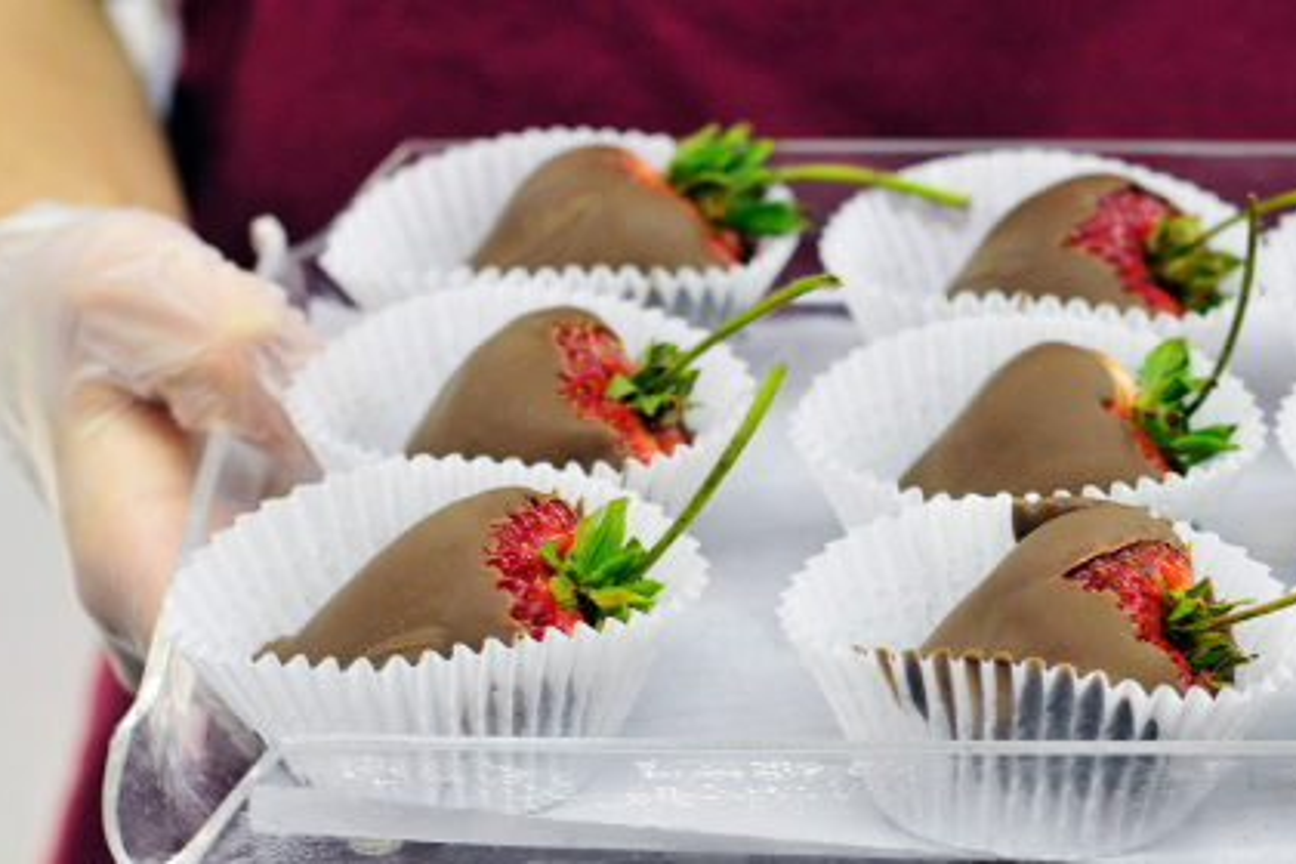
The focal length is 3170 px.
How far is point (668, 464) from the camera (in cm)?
44.9
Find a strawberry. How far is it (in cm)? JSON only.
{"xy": [495, 572], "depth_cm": 40.2}
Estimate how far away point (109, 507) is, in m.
0.466
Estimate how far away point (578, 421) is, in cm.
44.8
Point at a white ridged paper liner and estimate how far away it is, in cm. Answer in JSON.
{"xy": [430, 689], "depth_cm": 39.7}
